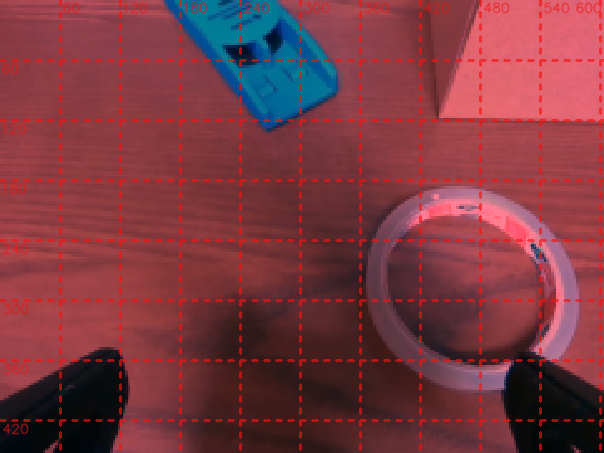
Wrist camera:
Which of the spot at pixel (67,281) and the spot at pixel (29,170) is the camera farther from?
spot at pixel (29,170)
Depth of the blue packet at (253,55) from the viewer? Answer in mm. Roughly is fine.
252
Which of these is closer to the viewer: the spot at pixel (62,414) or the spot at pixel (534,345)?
spot at pixel (62,414)
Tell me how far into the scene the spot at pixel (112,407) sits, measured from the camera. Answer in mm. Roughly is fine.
97
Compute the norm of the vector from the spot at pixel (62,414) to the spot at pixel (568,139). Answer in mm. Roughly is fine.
254
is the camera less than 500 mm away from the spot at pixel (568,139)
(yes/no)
yes
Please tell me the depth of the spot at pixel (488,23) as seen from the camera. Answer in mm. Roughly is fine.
174
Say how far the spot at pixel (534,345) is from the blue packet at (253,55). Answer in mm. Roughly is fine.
218
